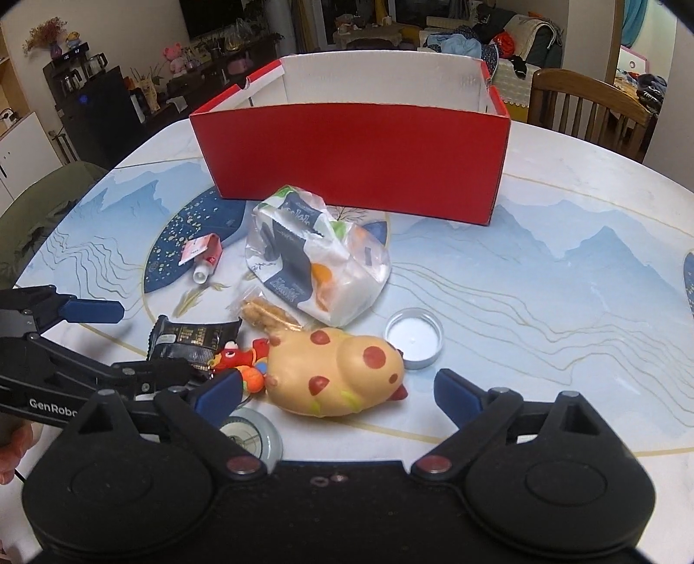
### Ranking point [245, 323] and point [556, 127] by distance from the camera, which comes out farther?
Point [556, 127]

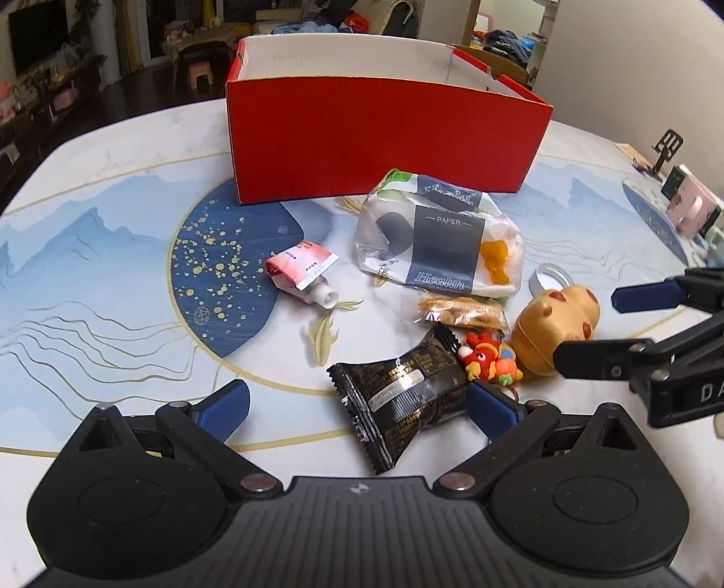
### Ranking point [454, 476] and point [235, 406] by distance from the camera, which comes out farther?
Point [235, 406]

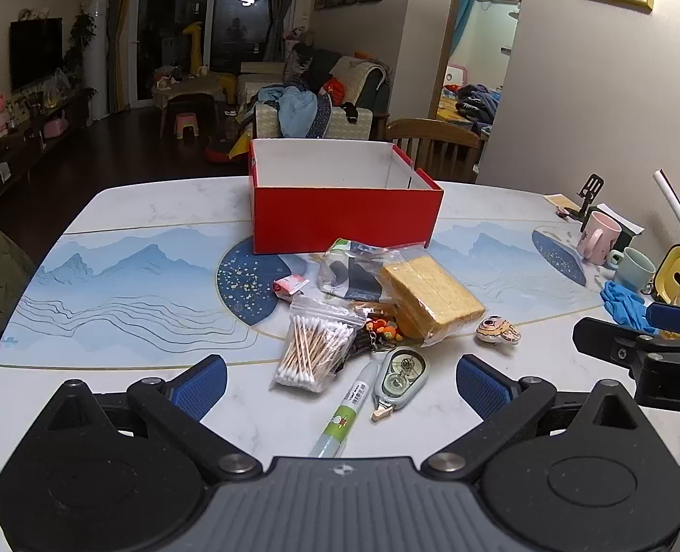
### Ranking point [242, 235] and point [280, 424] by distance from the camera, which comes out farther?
Point [242, 235]

